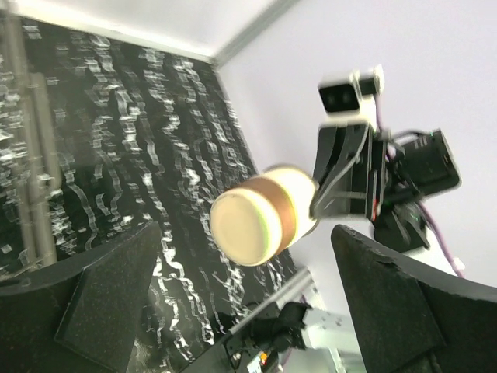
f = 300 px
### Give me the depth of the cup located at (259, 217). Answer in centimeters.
Relative to the camera, the cup located at (259, 217) sits at a depth of 22.6 centimeters.

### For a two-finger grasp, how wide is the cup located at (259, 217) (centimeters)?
Edge to edge, the cup located at (259, 217) spans 6.4 centimeters.

